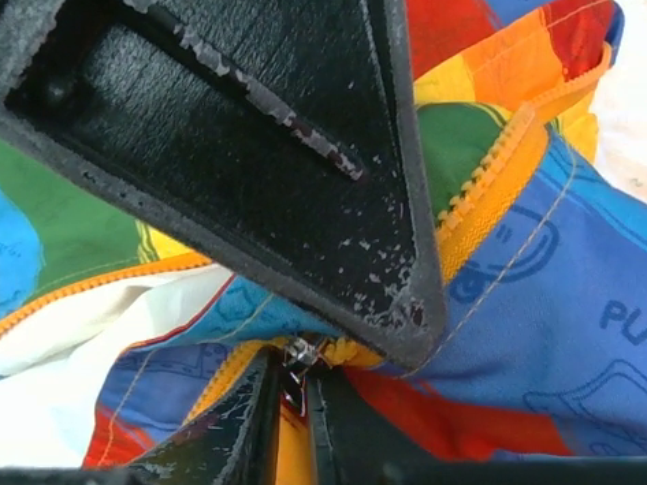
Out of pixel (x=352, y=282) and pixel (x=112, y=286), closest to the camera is pixel (x=352, y=282).
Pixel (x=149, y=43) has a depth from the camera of 7.9 centimetres.
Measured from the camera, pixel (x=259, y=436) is 9.6 centimetres away.
